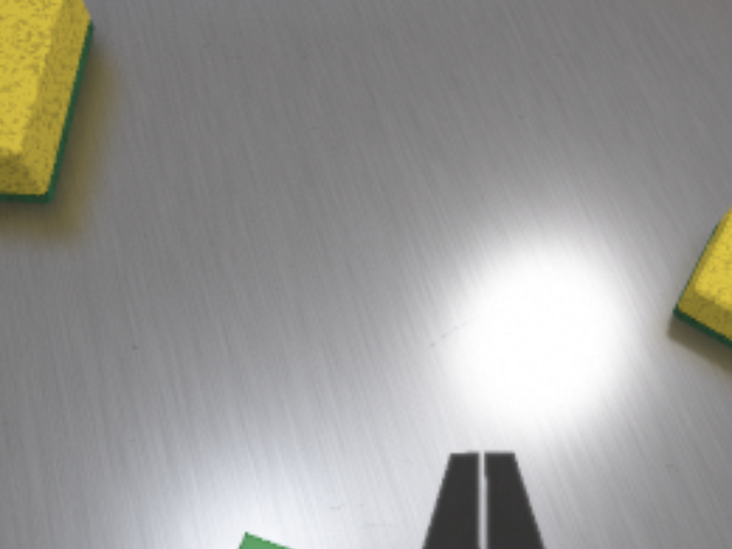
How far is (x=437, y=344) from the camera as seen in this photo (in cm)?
34.1

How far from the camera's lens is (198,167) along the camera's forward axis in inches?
15.23

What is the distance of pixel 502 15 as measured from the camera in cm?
44.3

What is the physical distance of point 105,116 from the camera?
1.314 ft

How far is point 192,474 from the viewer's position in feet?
1.025

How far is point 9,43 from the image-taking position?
1.216 feet
